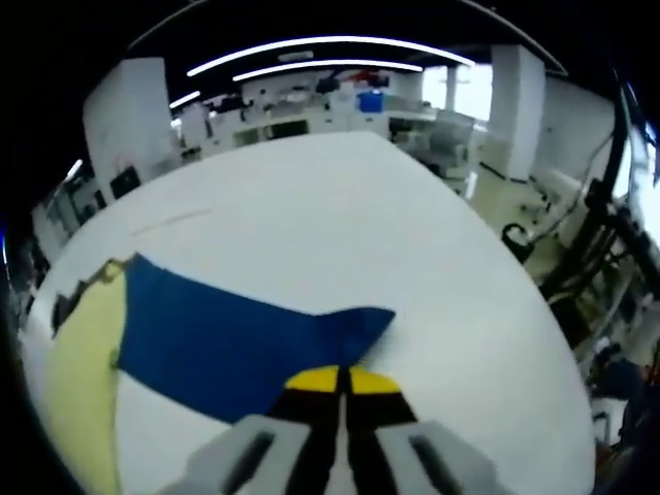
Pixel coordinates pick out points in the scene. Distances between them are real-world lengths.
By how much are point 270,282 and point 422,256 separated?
16.0 centimetres

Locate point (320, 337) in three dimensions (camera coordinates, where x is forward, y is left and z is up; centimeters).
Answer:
(15.4, 1.4, -5.2)

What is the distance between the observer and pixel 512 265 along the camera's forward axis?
200 mm

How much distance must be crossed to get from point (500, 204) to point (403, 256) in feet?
8.81

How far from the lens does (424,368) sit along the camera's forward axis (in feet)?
0.45

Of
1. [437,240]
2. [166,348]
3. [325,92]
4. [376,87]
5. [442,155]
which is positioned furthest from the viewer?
[325,92]

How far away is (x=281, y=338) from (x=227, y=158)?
80.0cm

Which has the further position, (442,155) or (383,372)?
(442,155)

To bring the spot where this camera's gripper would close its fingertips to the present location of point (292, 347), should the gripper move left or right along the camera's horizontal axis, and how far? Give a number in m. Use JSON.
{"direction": "left", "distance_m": 0.046}

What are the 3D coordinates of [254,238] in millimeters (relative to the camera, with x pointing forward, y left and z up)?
(264, 109, 38)

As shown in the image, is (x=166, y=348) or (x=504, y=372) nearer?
(x=504, y=372)

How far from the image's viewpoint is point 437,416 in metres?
0.11

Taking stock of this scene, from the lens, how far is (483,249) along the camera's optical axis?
224mm

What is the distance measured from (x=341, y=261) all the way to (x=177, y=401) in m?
0.21

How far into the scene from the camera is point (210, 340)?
15.6 cm

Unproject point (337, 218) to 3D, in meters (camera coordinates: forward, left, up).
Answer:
(0.282, 0.001, 0.066)

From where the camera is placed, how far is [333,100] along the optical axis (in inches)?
69.50

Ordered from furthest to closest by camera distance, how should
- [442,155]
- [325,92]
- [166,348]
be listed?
[325,92]
[442,155]
[166,348]

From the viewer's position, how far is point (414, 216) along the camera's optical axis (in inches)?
10.95

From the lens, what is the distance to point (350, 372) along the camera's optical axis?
0.10 m

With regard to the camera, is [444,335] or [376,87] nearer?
[444,335]

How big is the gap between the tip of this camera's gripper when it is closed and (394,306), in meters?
0.07

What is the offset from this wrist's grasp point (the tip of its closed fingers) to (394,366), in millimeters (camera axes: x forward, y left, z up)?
(13, -29, -15)

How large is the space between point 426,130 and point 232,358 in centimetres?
314.9

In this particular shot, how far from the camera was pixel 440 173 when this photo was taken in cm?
193.5

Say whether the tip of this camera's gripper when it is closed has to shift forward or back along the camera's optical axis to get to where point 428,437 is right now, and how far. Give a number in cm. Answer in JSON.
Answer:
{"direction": "back", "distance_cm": 8.0}

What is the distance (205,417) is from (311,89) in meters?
6.57
